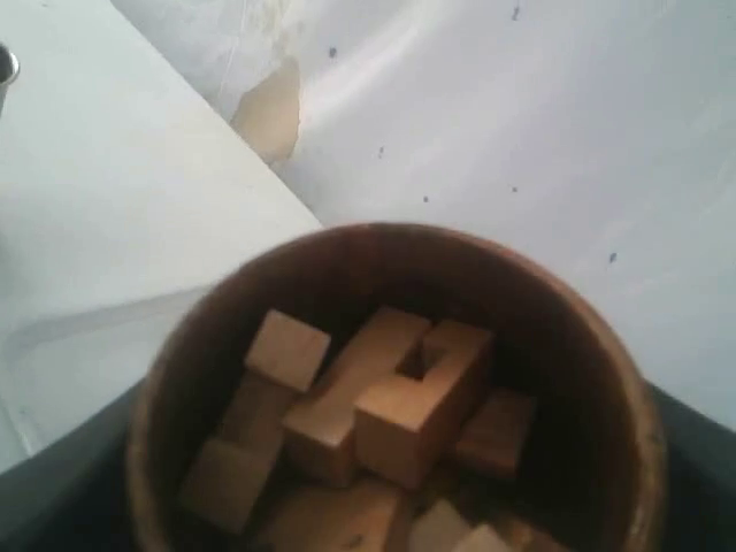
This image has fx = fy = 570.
- I need to know: is the point at (x=124, y=386) over 70 cm from the camera?
- No.
- depth of the point at (x=148, y=253)
I need it in centimetres.
- 44.9 cm.
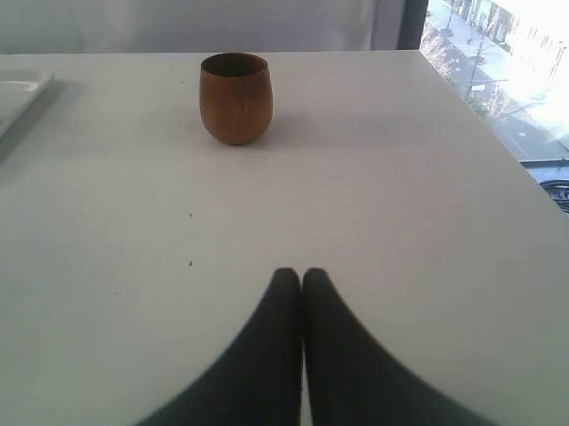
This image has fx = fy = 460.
- I need to know: is the brown wooden cup @ (x=235, y=96) over 60 cm from the camera?
- No.
- depth of the point at (x=191, y=367)
I need it in centimetres.
- 28.4 cm.
